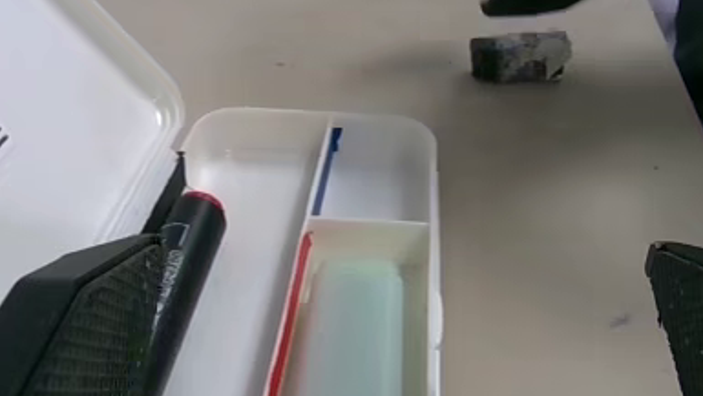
the small grey block near (517, 55)_width:
0.02 metres
the small grey block near (517, 55) depth (from camera):
0.29 metres
longest extent of the small grey block near (517, 55):
0.04 metres
